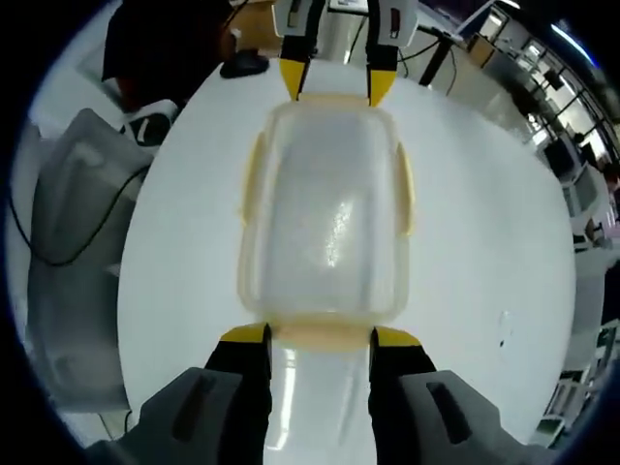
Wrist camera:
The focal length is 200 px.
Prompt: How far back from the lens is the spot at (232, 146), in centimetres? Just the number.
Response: 23.6

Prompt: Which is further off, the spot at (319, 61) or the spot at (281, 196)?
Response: spot at (319, 61)

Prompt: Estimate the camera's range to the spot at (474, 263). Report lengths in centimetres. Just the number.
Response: 22.3

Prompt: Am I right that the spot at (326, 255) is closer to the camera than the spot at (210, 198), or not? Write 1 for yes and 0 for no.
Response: 1

